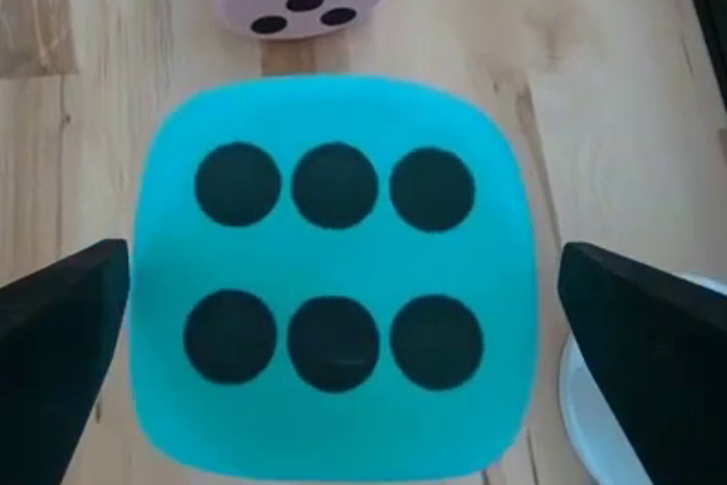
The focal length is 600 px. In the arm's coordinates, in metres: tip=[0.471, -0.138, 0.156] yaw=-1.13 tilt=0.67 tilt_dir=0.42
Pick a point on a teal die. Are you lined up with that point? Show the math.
Teal die: at (333, 265)
Going straight down, the gripper lands at: (346, 268)
Error right in the image ~ -0.002 m
Error up in the image ~ 0.001 m
Image right, in the arm's axes = (cos(yaw), sin(yaw)) = (cos(-1.13), sin(-1.13)) = (0.427, -0.904)
Image up, in the arm's axes = (-sin(yaw), cos(yaw)) = (0.904, 0.427)
Move = error right * image right + error up * image up = -0.002 * (0.427, -0.904) + 0.001 * (0.904, 0.427) = (0.000, 0.002) m
Target = tip + move = (0.471, -0.138) + (0.000, 0.002) = (0.471, -0.136) m
Length of the move = sqrt(0.000**2 + 0.002**2) = 0.002 m
Lined up (within 0.02 m)? 0.002 < 0.02, so yes
